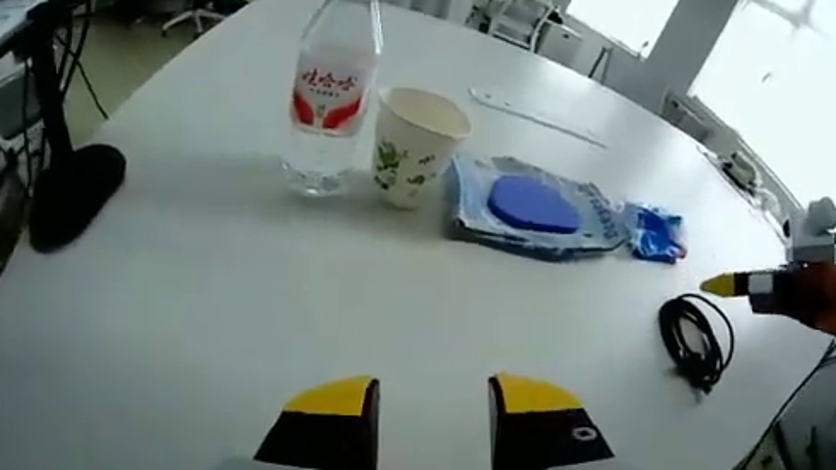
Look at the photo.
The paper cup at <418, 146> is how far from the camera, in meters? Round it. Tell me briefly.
The depth is 0.25 m.
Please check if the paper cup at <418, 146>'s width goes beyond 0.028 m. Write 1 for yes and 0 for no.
1
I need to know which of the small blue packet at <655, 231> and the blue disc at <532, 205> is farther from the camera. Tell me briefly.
I think the small blue packet.
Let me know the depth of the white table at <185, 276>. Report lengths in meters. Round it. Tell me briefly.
Close to 0.18 m.
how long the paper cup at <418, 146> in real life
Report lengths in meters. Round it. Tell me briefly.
It's 0.09 m long.
